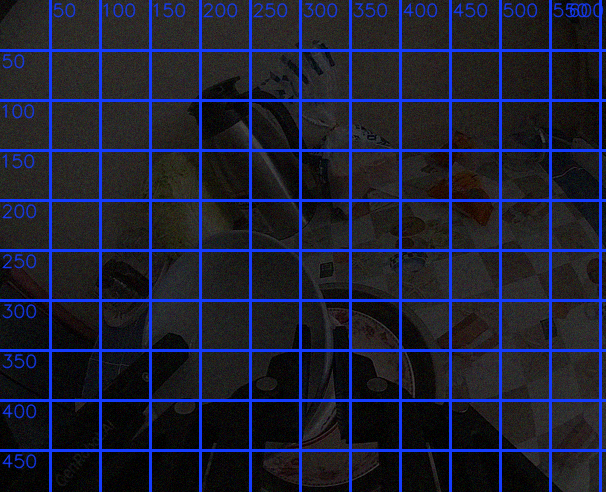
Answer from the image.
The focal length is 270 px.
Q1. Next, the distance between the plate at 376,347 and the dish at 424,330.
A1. 5.2 cm

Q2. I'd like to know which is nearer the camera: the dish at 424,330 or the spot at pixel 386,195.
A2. the dish at 424,330

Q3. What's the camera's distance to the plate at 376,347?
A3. 23.6 cm

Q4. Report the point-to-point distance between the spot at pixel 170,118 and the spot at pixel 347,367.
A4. 53.4 cm

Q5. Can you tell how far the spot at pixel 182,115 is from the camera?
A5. 43.1 cm

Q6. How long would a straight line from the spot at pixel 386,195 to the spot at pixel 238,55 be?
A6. 34.8 cm

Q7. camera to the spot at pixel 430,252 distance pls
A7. 32.2 cm

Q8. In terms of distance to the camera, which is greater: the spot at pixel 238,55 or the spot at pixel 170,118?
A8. the spot at pixel 170,118

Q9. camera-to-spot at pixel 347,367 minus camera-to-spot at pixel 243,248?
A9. -5.3 cm

